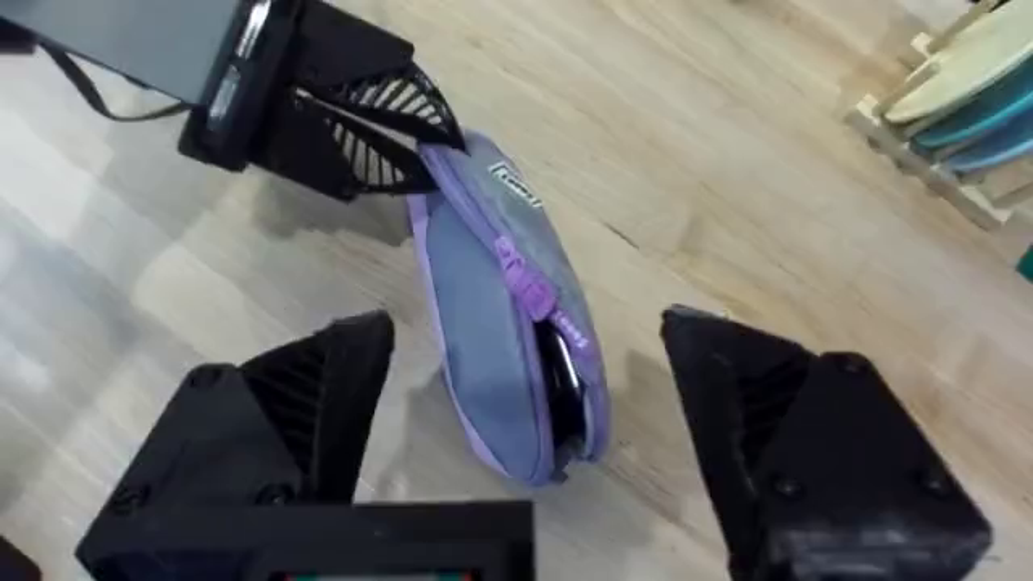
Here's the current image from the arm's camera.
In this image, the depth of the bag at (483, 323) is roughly 0.313 m.
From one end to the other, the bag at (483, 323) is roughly 0.183 m.
